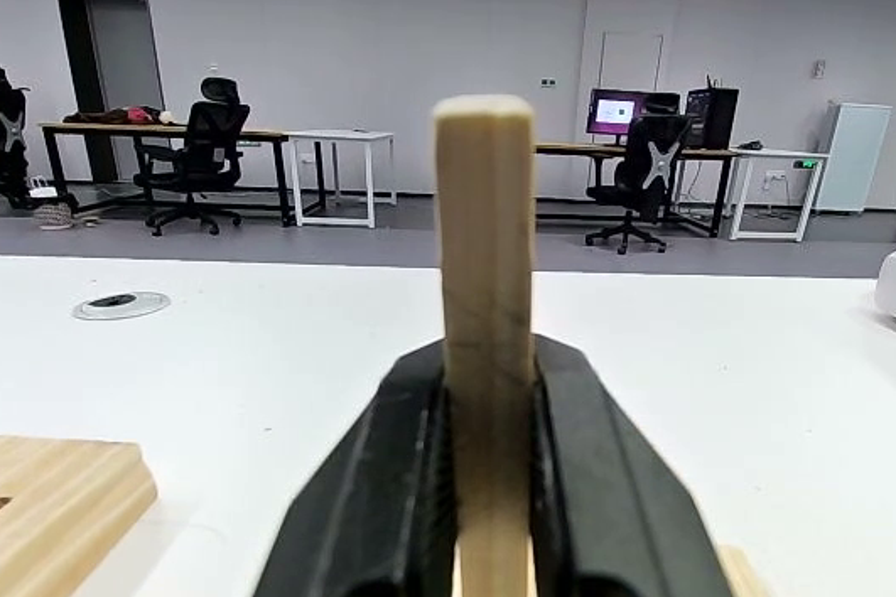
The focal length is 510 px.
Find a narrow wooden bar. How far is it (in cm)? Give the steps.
Location: (488, 270)
Opposite edges: (444, 378), (533, 374)
Size in the image = sqrt((533 - 444)^2 + (378 - 374)^2) = 89 px
True size: about 1.3 cm
Distance from the camera = focal length * true size / size in the image = 510 * 1.3 / 89 = 7.4 cm
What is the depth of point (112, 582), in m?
0.167
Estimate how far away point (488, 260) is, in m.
0.069
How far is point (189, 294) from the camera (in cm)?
43.5
